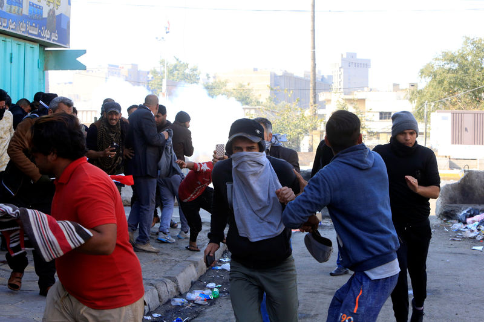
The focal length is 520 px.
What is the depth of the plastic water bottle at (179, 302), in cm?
573.0
